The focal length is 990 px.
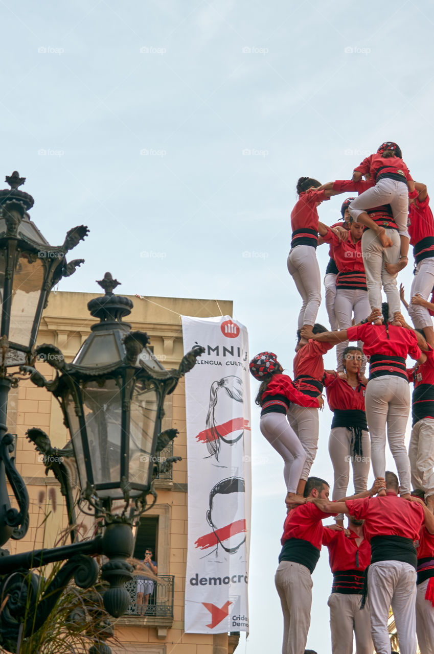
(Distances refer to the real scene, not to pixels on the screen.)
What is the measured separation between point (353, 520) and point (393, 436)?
1.22m

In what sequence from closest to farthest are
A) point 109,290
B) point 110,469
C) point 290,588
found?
1. point 110,469
2. point 109,290
3. point 290,588

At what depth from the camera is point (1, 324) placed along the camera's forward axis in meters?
6.87

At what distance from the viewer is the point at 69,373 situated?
20.6 ft

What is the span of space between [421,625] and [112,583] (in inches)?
287

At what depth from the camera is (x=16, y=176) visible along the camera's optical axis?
7777 millimetres

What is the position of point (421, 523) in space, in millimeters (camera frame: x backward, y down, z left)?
(-11992, 2392, -2482)

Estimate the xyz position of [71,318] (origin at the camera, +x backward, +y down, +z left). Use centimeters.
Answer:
(-2402, -21, 353)

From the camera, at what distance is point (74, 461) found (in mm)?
6988

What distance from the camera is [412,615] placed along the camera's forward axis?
11.4 metres

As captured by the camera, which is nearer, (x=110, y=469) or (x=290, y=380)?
(x=110, y=469)

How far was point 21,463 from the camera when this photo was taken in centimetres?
2266

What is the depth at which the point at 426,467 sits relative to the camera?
549 inches

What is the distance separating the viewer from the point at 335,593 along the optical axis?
41.2 feet

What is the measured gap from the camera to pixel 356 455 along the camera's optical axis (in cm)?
1445

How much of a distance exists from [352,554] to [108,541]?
744cm

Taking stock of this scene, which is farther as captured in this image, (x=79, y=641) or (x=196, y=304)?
(x=196, y=304)

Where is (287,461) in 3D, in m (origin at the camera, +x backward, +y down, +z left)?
(-13.48, 1.84, -0.96)

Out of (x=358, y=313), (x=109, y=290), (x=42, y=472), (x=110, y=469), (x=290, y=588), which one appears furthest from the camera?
(x=42, y=472)

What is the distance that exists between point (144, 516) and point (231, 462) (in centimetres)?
235

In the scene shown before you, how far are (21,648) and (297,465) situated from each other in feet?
25.3

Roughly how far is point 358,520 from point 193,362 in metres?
7.18
